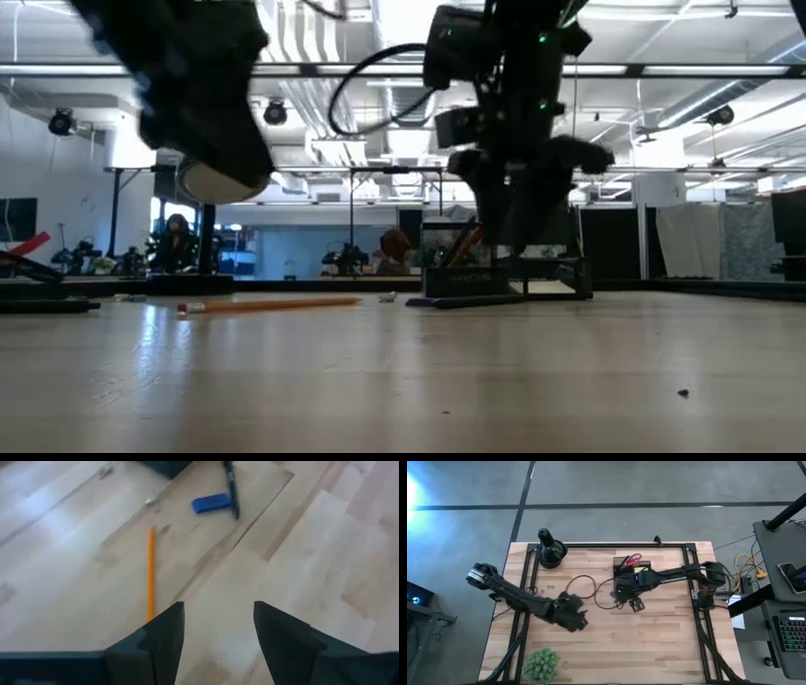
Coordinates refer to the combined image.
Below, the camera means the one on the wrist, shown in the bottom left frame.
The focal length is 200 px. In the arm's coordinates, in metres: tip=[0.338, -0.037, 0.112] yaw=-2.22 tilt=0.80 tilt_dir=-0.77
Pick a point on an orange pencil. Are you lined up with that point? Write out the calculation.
Orange pencil: pixel (150, 573)
Spot straight below the gripper: (200, 637)
Offset right in the image ~ -0.055 m
Offset up in the image ~ 0.067 m
Image right, in the arm's axes = (cos(yaw), sin(yaw)) = (cos(-2.22), sin(-2.22)) = (-0.605, -0.797)
Image up, in the arm's axes = (-sin(yaw), cos(yaw)) = (0.797, -0.605)
Move = offset right * image right + offset up * image up = -0.055 * (-0.605, -0.797) + 0.067 * (0.797, -0.605) = (0.087, 0.003) m
Target = tip + move = (0.338, -0.037) + (0.087, 0.003) = (0.425, -0.034) m
Length of the move = sqrt(0.087**2 + 0.003**2) = 0.087 m
Lined up (within 0.02 m)? 0.087 >= 0.02, so no
